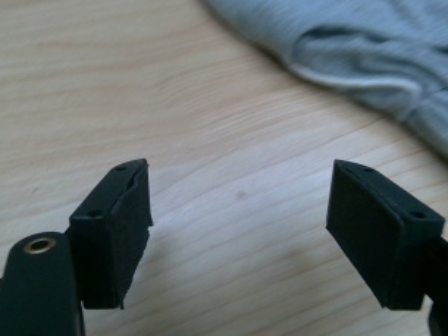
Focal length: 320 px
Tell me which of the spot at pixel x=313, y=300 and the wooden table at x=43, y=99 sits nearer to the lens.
spot at pixel x=313, y=300
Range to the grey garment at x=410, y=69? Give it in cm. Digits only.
15.1
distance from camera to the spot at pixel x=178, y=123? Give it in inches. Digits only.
5.6
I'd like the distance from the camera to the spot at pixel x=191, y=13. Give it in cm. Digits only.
18.5
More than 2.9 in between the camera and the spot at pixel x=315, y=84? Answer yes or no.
yes
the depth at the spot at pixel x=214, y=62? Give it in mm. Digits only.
165
